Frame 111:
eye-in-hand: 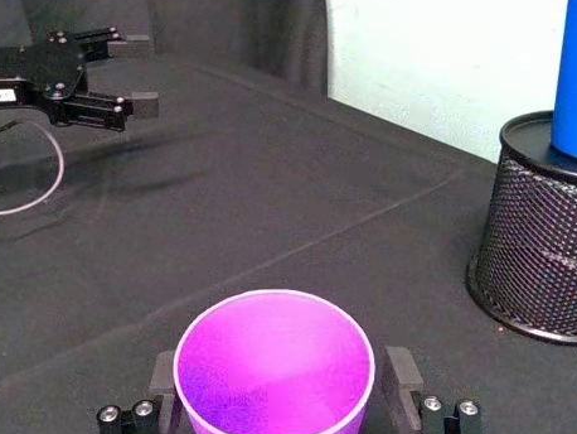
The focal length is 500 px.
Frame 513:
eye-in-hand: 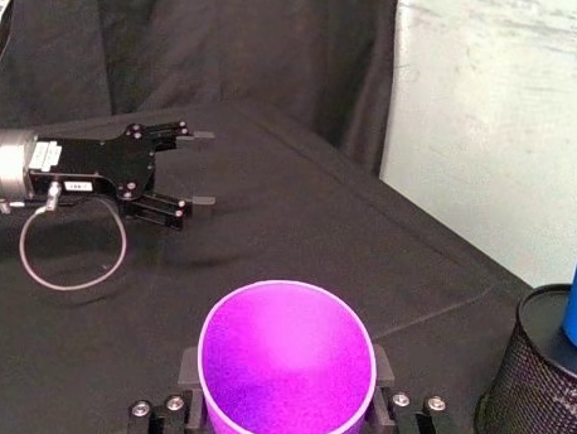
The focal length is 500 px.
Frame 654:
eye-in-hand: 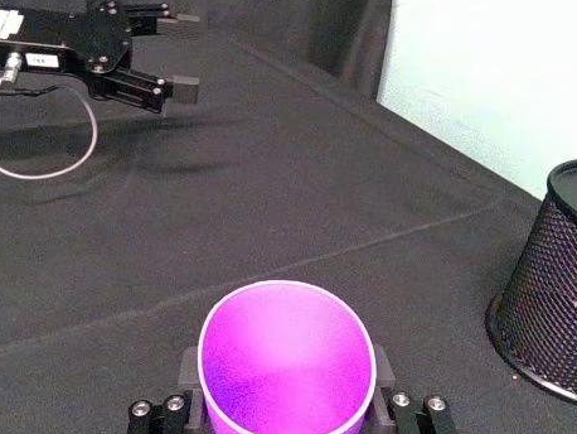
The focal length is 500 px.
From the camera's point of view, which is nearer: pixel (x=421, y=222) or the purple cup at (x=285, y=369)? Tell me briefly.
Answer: Looks like the purple cup at (x=285, y=369).
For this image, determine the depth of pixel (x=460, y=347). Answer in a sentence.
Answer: That's 0.289m.
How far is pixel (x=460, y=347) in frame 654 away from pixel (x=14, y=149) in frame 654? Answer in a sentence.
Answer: I'd say 0.390m.
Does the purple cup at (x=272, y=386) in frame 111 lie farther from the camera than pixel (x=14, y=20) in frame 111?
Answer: no
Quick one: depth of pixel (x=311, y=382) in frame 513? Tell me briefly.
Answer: 0.174m from the camera.
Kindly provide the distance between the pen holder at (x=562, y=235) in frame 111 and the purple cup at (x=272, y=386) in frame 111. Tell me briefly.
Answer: About 0.160m apart.
